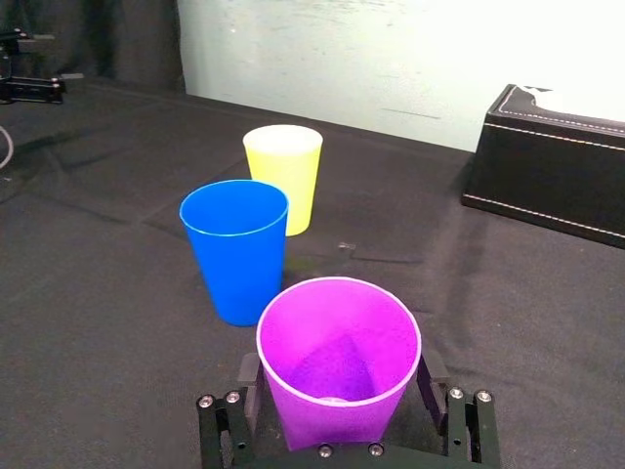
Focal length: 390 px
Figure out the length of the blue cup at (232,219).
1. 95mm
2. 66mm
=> 1
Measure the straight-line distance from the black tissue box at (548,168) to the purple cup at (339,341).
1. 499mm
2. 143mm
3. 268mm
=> 3
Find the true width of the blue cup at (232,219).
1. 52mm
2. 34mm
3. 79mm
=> 1
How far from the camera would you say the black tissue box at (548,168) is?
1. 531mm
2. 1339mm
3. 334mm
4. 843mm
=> 3
